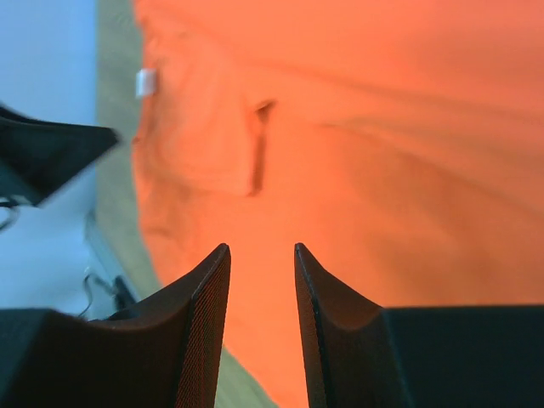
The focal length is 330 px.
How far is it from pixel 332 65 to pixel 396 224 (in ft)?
0.339

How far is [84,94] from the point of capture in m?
0.586

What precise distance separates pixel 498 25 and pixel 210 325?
0.168 m

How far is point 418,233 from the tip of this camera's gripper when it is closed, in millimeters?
91

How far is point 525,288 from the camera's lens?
14.9 centimetres

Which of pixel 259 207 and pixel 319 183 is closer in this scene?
pixel 319 183

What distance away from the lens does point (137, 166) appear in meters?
0.432

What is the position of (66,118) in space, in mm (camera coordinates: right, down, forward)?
(-370, -155, 588)

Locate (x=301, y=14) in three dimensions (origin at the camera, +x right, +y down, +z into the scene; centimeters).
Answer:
(1.8, -12.6, 21.7)

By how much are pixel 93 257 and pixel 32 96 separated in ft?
1.105

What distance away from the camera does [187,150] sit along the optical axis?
33.3 cm

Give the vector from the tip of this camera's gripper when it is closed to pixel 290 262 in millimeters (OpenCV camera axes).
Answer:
(18, 24, 109)

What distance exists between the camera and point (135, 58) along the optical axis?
1.367 feet

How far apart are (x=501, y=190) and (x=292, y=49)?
0.506 feet

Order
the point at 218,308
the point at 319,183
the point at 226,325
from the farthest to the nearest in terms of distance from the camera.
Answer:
1. the point at 226,325
2. the point at 319,183
3. the point at 218,308

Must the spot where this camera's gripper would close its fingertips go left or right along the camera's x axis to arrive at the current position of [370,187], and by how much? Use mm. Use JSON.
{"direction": "right", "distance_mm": 63}

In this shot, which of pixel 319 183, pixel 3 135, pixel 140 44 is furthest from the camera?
pixel 140 44

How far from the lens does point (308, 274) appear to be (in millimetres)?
105

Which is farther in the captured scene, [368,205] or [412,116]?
[368,205]

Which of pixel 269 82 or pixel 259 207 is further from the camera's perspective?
pixel 259 207

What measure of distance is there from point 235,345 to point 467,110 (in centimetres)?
29.0

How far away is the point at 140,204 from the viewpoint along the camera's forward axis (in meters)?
0.445

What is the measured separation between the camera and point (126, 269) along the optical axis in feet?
1.839

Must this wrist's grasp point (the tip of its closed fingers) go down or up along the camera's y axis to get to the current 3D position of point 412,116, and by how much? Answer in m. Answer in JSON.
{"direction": "up", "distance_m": 0.067}

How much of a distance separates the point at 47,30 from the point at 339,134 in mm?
546

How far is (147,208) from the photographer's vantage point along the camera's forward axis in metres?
0.432

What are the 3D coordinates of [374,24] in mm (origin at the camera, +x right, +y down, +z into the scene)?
(55, -100, 182)
